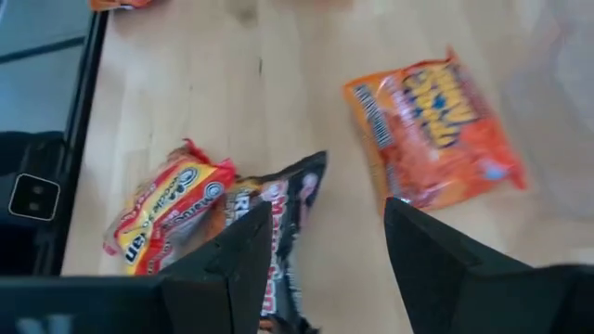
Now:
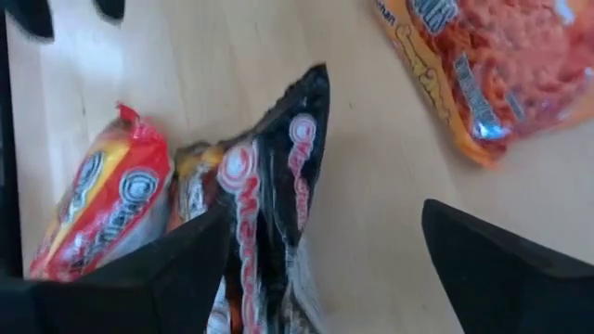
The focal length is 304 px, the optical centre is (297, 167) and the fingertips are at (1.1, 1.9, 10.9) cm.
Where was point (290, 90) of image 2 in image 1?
[304, 159]
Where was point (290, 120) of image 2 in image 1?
[305, 174]
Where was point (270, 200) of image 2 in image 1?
[291, 212]
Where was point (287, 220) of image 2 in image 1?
[297, 223]
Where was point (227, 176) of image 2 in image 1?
[269, 195]
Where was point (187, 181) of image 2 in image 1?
[234, 194]
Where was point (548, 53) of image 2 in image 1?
[426, 172]
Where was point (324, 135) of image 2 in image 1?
[321, 187]
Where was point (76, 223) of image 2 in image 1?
[176, 202]
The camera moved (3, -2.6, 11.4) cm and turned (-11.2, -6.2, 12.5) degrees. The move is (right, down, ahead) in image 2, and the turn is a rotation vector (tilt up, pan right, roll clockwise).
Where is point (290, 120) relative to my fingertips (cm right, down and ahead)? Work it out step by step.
Match in image 1: (305, 174)
Lens distortion: small
Without the rotation = (305, 174) rotated by (11.2, 6.2, -12.5) degrees = (333, 109)
Shift in x = 333 − 290 = 43 px
Pixels from centre = 333 − 297 = 36 px
Depth = (focal length × move right − pixels from centre × move ahead) / shift = (304 × 3 − 36 × 11.4) / 43 = (912 − 410.4) / 43 = 501.6 / 43 = 11.7 cm
Right of the camera = (x − centre x) × depth / focal length = (290 − 297) × 11.7 / 304 = -0.3 cm
Down from the camera = (y − centre y) × depth / focal length = (120 − 167) × 11.7 / 304 = -1.8 cm
From the fingertips = (right, down, depth) − fingertips = (-0.3, -1.8, 11.7) − (1.1, 1.9, 10.9) = (-1.4, -3.7, 0.8) cm
Between the fingers? no
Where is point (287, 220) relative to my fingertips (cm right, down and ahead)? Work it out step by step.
Match in image 1: (297, 223)
Lens distortion: small
Without the rotation = (297, 223) rotated by (11.2, 6.2, -12.5) degrees = (335, 159)
Shift in y = 159 − 220 = -61 px
Pixels from centre = 159 − 167 = -8 px
Depth = (focal length × move down − pixels from centre × move ahead) / shift = (304 × (-2.6) − (-8) × 11.4) / (-61) = (-790.4 − (-91.2)) / (-61) = -699.2 / (-61) = 11.5 cm
Right of the camera = (x − centre x) × depth / focal length = (287 − 297) × 11.5 / 304 = -0.4 cm
Down from the camera = (y − centre y) × depth / focal length = (220 − 167) × 11.5 / 304 = 2.0 cm
From the fingertips = (right, down, depth) − fingertips = (-0.4, 2.0, 11.5) − (1.1, 1.9, 10.9) = (-1.5, 0.1, 0.6) cm
Between the fingers? yes
